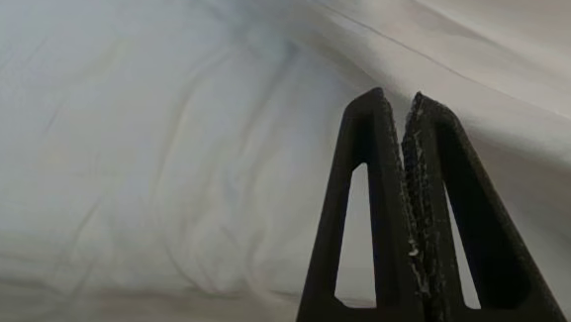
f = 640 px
Range to point [276, 178], in inches?
11.1 inches
Range to point [93, 246], in inches?
11.6 inches
Range to point [60, 27], in inches?
14.0 inches
Range to point [112, 0], in inches?
14.6 inches
Range to point [157, 111], in inches?
12.2 inches
Range to point [25, 69], in inches?
13.3 inches
